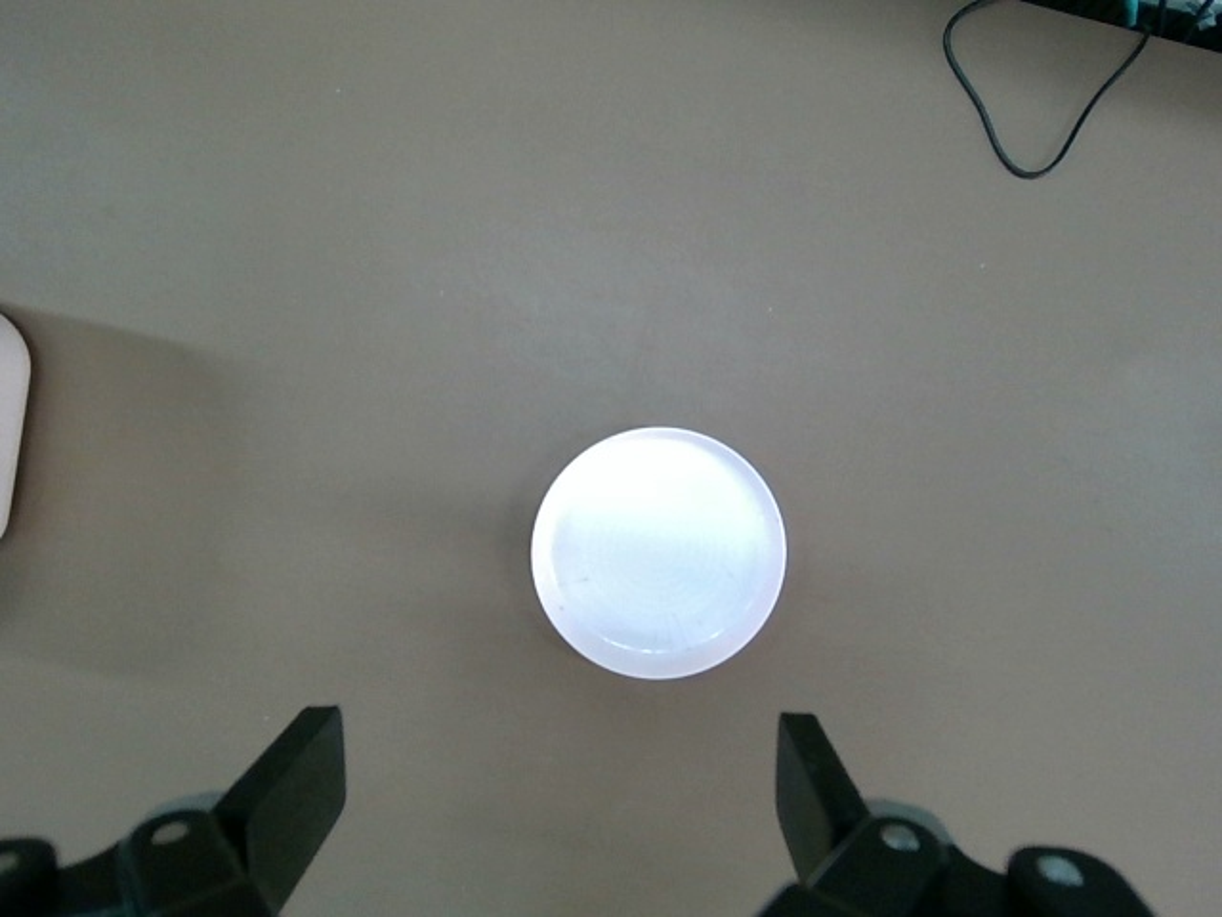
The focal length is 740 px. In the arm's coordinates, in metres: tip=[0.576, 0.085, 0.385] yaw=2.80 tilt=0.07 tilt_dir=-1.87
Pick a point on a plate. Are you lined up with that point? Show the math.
Plate: pixel (659, 530)
Going straight down, the gripper lands at: (598, 519)
Offset right in the image ~ 0.045 m
Offset up in the image ~ -0.008 m
Image right, in the arm's axes = (cos(yaw), sin(yaw)) = (cos(2.80), sin(2.80)) = (-0.942, 0.335)
Image up, in the arm's axes = (-sin(yaw), cos(yaw)) = (-0.335, -0.942)
Move = offset right * image right + offset up * image up = 0.045 * (-0.942, 0.335) + (-0.008) * (-0.335, -0.942) = (-0.040, 0.023) m
Goal = tip + move = (0.576, 0.085) + (-0.040, 0.023) = (0.536, 0.108) m
Length of the move = sqrt((-0.040)**2 + 0.023**2) = 0.046 m
Lined up (within 0.02 m)? 0.046 >= 0.02, so no
